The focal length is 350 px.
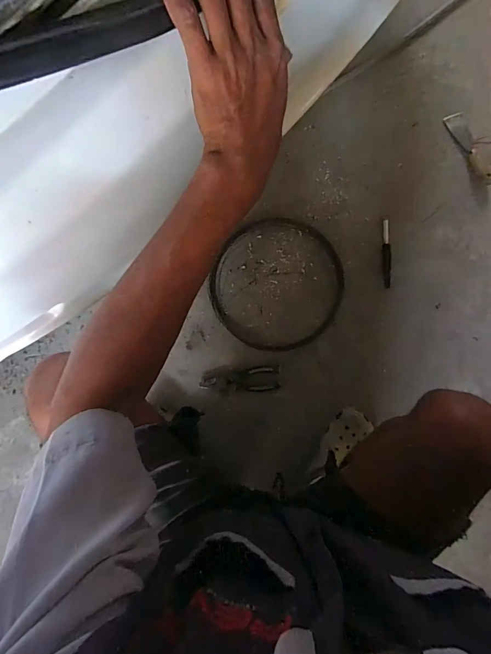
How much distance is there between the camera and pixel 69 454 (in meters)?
0.246

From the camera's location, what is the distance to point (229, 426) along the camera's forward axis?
735mm

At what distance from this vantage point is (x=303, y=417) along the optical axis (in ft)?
2.383

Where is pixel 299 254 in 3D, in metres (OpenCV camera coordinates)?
(0.120, -0.161, 0.782)

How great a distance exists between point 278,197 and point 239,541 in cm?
70.7

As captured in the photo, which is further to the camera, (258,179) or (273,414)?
(273,414)

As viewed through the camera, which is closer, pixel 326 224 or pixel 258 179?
pixel 258 179

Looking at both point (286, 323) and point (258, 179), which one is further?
point (286, 323)

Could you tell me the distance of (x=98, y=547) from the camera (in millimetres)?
206

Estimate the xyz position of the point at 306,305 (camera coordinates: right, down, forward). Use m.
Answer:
(0.134, -0.048, 0.775)

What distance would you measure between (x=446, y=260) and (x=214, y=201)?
0.688 meters

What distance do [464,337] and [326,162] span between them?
49.8cm

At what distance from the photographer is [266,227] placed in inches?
31.28

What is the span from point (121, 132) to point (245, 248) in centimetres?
51.4

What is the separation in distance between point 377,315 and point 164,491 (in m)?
0.563

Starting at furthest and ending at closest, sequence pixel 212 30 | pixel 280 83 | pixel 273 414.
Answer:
pixel 273 414, pixel 280 83, pixel 212 30

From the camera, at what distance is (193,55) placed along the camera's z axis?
25.1 cm

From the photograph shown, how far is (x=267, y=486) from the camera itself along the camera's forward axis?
686mm

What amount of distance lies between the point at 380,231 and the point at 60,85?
0.674 metres

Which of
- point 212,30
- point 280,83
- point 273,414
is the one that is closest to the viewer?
point 212,30

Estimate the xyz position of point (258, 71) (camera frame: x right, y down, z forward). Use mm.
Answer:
(10, -190, 261)

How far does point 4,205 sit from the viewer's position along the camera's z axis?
0.910ft

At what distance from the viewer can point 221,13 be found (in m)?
0.243
